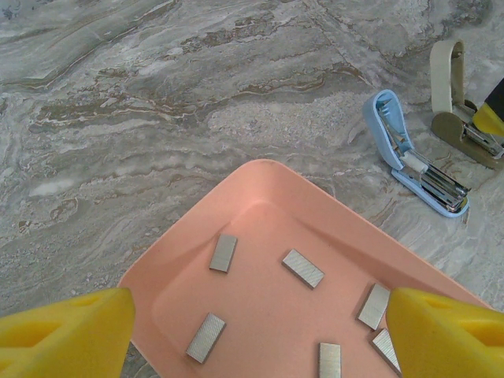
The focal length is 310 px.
For alignment with the flat orange tray @ (x=315, y=187), what lateral step should the arm take, in centimetres? Number only. Count right as positive. 3.4
Along the gripper's forward direction, how far do the fingertips have left to the flat orange tray @ (x=315, y=187), in centimetres? Number only. 10.6
is the light-blue stapler @ (x=415, y=157) more right than the gripper fingers
True or false? true
How much approach distance remains between the fingertips and the light-blue stapler @ (x=415, y=157), in centimetres? Number only. 15.8
